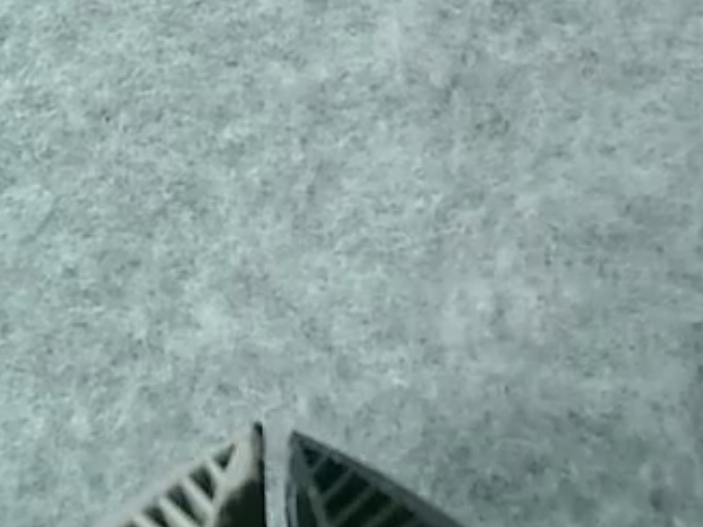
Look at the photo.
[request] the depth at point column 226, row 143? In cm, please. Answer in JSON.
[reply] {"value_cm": 21}
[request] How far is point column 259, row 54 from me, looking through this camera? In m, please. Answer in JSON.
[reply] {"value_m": 0.22}
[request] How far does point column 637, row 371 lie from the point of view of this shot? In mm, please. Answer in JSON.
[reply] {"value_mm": 178}
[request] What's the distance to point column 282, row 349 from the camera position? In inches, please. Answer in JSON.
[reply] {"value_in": 8}
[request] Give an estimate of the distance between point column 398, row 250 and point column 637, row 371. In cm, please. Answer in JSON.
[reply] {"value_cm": 5}
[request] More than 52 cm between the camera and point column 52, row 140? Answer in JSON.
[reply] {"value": false}
